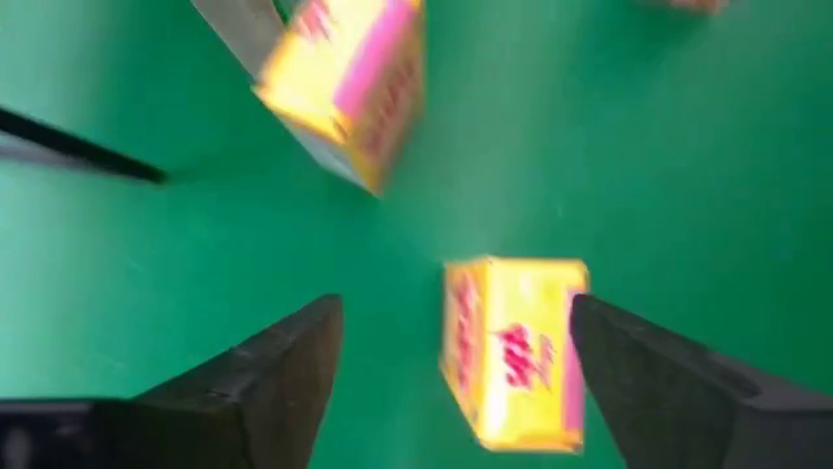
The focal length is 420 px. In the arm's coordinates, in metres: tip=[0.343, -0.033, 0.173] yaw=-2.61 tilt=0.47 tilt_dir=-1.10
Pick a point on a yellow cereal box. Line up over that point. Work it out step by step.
Yellow cereal box: pixel (510, 366)
Going straight down, the gripper lands at: (428, 297)
Gap right in the image ~ 0.025 m
Gap up in the image ~ -0.023 m
Image right, in the arm's axes = (cos(yaw), sin(yaw)) = (cos(-2.61), sin(-2.61)) = (-0.862, -0.507)
Image up, in the arm's axes = (-sin(yaw), cos(yaw)) = (0.507, -0.862)
Move = gap right * image right + gap up * image up = 0.025 * (-0.862, -0.507) + (-0.023) * (0.507, -0.862) = (-0.033, 0.007) m
Target = tip + move = (0.343, -0.033) + (-0.033, 0.007) = (0.310, -0.026) m
Length of the move = sqrt((-0.033)**2 + 0.007**2) = 0.034 m
Lined up to begin with (within 0.02 m)? 0.034 >= 0.02, so no
